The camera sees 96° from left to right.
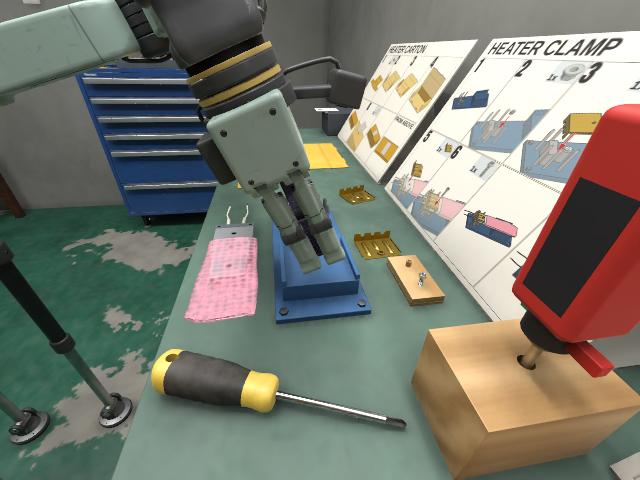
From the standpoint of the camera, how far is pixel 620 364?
0.268 m

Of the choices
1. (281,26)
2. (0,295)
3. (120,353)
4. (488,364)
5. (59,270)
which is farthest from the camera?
(281,26)

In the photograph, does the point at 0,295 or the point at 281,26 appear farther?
the point at 281,26

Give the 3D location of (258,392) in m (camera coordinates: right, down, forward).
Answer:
(-0.047, 0.116, 0.218)

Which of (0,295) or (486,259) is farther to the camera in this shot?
(0,295)

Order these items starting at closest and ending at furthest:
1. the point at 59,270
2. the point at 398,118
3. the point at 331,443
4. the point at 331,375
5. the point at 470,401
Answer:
1. the point at 470,401
2. the point at 331,443
3. the point at 331,375
4. the point at 398,118
5. the point at 59,270

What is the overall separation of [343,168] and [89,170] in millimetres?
2305

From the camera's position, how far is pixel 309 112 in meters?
2.162

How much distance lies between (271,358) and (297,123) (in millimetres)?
2171

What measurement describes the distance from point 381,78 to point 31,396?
160.8 centimetres

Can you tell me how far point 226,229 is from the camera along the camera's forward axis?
0.444 meters

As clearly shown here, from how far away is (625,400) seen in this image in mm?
172

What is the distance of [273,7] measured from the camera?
1.796 meters

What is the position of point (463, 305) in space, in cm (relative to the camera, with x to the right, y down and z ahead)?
(16.5, 7.6, 33.1)

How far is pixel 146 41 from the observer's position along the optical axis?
1.368 feet

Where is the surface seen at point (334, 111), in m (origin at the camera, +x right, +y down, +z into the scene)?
(0.049, -0.433, 0.968)

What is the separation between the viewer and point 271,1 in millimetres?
1779

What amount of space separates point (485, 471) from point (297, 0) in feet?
7.602

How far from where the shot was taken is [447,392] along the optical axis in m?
0.194

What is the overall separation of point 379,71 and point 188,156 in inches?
52.61

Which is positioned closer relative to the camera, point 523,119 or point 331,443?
point 331,443

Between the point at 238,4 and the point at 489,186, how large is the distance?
347 millimetres

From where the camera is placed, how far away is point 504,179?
1.175ft
